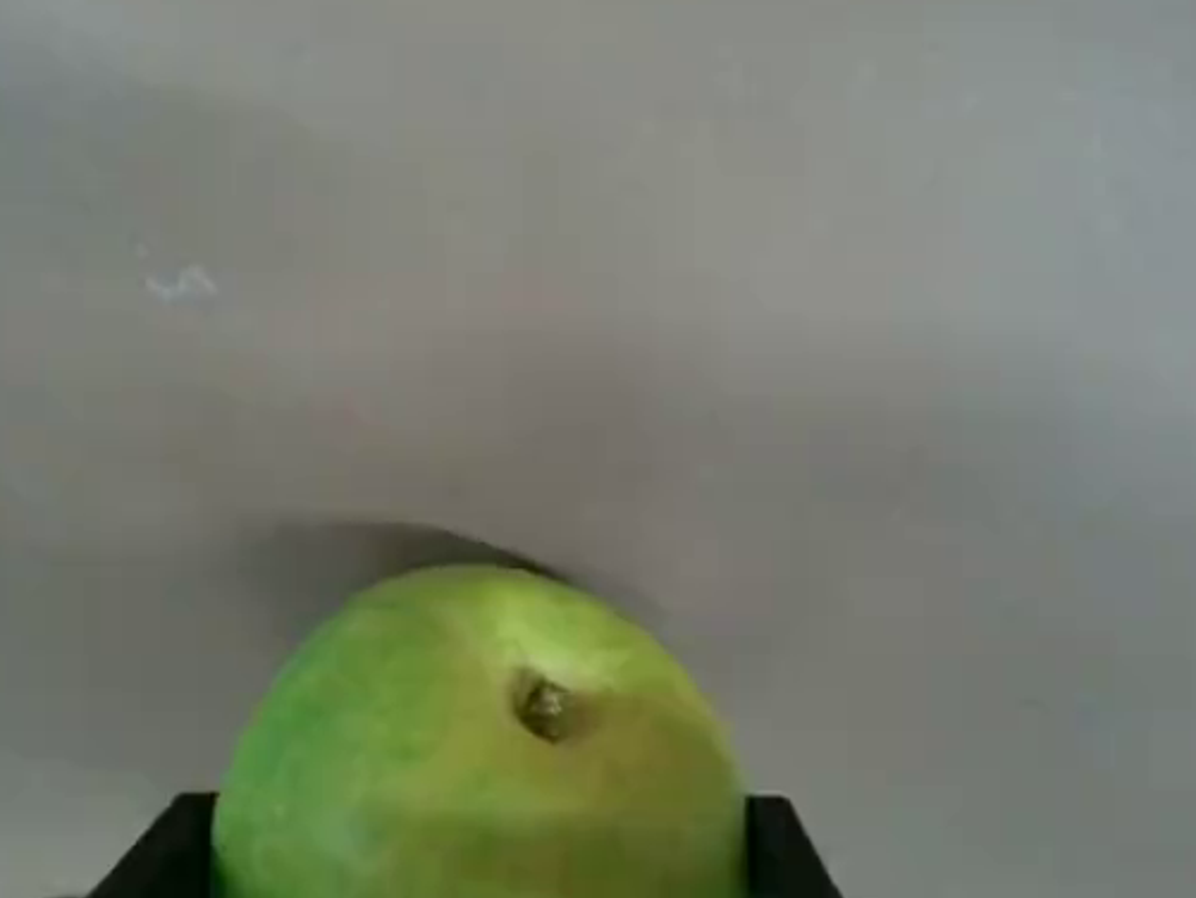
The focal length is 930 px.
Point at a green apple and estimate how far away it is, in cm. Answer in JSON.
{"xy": [478, 810], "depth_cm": 11.6}
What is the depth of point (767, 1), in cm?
14.1
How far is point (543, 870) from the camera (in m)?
0.115
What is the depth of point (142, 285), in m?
0.151
